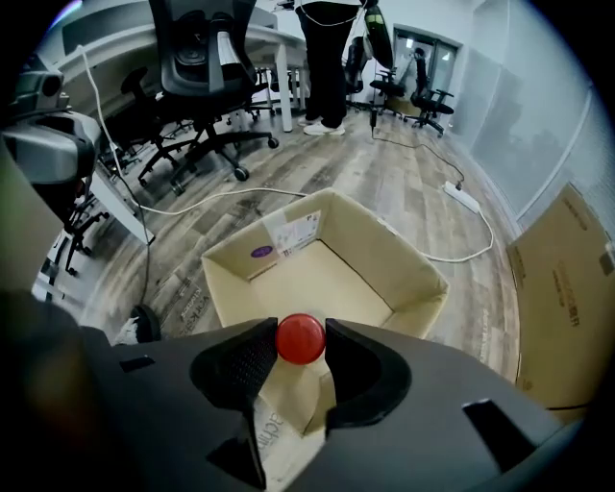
Compute the depth difference, point <258, 122> minus point <249, 173>. Measure in inches.
=> 28
Please determine whether point <183, 273> is closer to the camera than point <260, 114>. Reply YES or NO.
=> YES
What distance separates point <205, 187> from the camera? Measure in inches.
=> 24
Camera distance of point <343, 186>? Measure in inches.
=> 22
How far away from the viewer does point <393, 217> sit? Measure in inches.
=> 18
how far away is point <343, 186> from point <393, 217>
Measure in inches.
=> 9
how far is it point <258, 122> to point <249, 173>
Measure in inches.
=> 53
